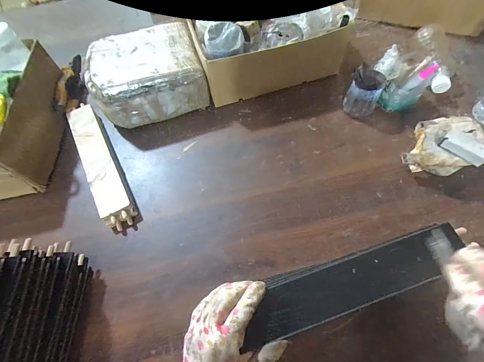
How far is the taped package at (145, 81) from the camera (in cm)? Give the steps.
Endpoints: (87, 90), (200, 62)
Actual size ≈ 25.9 cm
Size in pixels = √((200 - 87)² + (90 - 62)²) = 116 px
Focal length ≈ 260 px
Distance = focal length · actual size / size in pixels = 260 · 25.9 / 116 = 58.1 cm
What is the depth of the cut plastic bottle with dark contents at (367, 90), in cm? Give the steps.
Endpoints: (373, 69), (351, 117)
Actual size ≈ 11.0 cm
Size in pixels = √((373 - 351)² + (117 - 69)²) = 53 px
Distance = focal length · actual size / size in pixels = 260 · 11.0 / 53 = 54.0 cm
